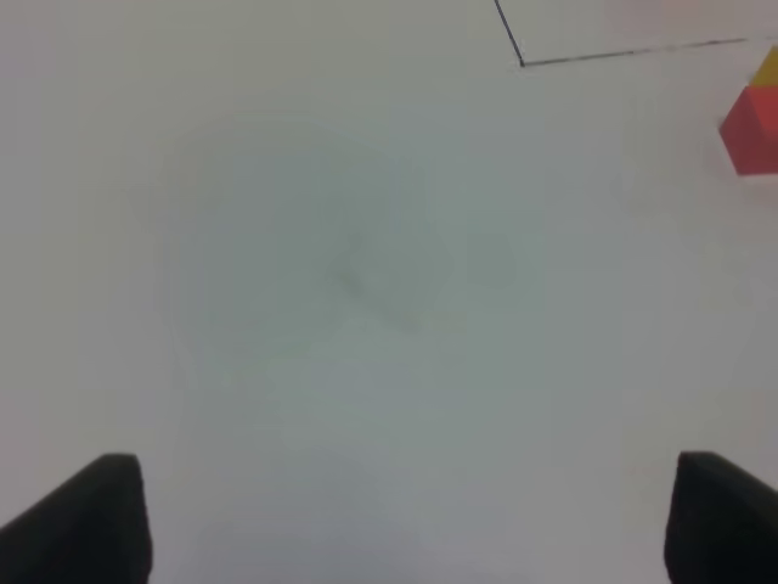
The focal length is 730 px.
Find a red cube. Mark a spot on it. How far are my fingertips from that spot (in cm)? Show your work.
Where the fingertips would meet: at (416, 476), depth ≈ 12.4 cm
Red cube: at (749, 128), depth ≈ 47.2 cm
Forward = object depth − fingertip depth = 47.2 − 12.4 = 34.8 cm
Right of the fingertips ≈ 22.1 cm
Down from the fingertips ≈ -13.7 cm
Straight-line distance = √(forward² + right² + down²) = √(34.8² + 22.1² + (-13.7)²) = 43.4 cm
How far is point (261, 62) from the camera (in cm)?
50.6
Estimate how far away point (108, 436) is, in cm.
37.1
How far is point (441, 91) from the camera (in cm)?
50.4
